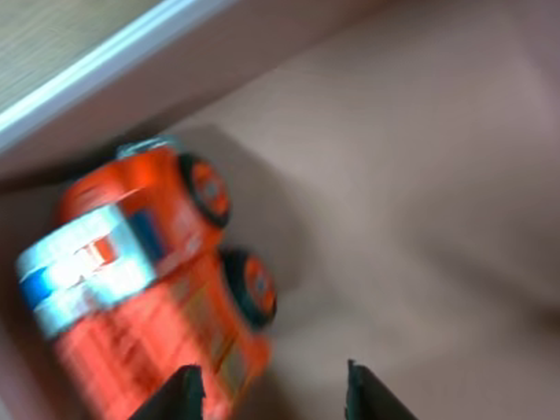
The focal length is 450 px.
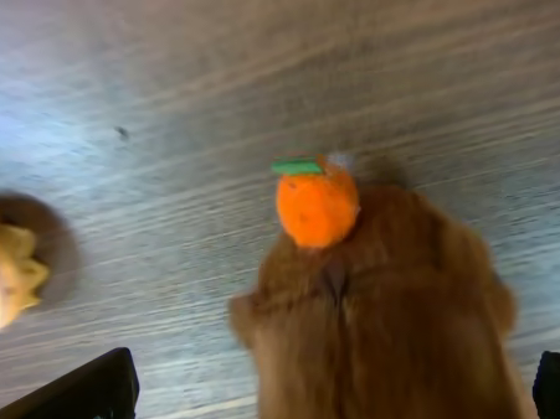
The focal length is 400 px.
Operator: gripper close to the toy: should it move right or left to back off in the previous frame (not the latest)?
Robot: right
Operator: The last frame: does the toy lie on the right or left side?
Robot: right
